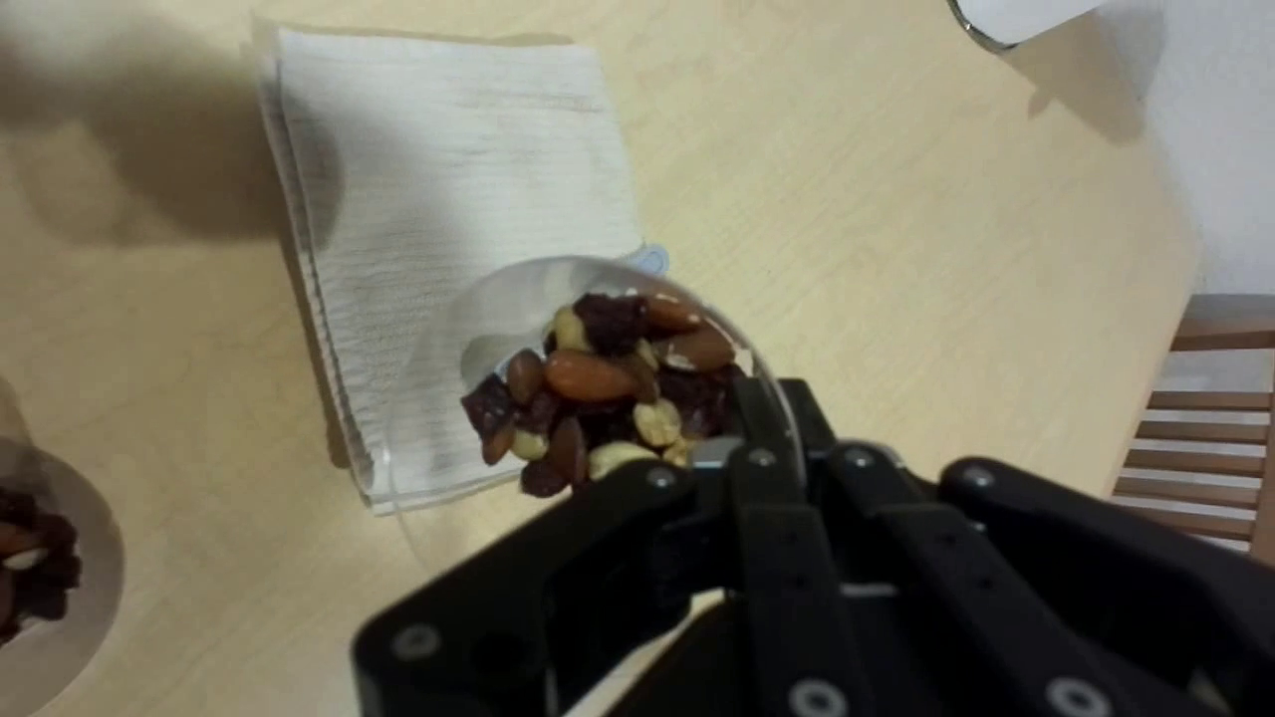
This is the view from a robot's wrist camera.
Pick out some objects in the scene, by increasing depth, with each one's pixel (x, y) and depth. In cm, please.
- trail mix: [619, 380]; 17.4 cm
- trail mix: [39, 561]; 25.0 cm
- white cloth: [411, 171]; 35.9 cm
- wooden chair: [1209, 322]; 104.6 cm

